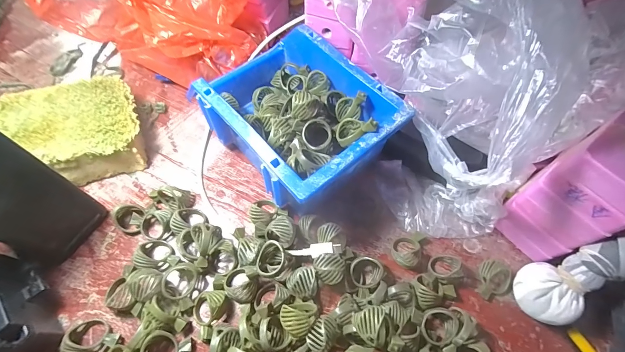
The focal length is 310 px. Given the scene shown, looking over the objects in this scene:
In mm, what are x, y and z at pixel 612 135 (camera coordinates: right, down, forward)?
(195, -27, 199)

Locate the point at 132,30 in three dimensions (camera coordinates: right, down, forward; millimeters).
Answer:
(-204, -164, 346)

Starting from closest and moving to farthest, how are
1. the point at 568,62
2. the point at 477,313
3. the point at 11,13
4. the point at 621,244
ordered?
the point at 568,62
the point at 621,244
the point at 477,313
the point at 11,13

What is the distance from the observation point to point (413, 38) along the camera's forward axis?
24.2 centimetres

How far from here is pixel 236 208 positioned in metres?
0.286

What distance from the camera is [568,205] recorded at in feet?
0.710

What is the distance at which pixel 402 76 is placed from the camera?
0.808 feet

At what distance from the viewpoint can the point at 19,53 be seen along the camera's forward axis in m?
0.380

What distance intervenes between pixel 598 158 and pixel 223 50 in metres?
0.324

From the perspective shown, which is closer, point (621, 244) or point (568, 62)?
point (568, 62)

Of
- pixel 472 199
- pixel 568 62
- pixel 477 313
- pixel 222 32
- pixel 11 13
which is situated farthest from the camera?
pixel 11 13

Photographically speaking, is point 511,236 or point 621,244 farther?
point 511,236

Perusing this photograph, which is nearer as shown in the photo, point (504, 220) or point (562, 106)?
point (562, 106)

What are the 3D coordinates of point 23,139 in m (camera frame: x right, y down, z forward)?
(-0.248, -0.031, 0.263)

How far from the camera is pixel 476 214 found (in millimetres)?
270

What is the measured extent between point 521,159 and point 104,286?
31.6 centimetres

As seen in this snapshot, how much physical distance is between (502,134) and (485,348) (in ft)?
0.503

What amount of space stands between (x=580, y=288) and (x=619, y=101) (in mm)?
138

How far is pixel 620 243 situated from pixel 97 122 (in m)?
0.420

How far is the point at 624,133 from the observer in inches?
7.87

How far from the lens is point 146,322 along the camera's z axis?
0.714 feet

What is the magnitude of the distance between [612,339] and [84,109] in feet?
1.576

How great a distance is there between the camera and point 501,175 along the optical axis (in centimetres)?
18.7
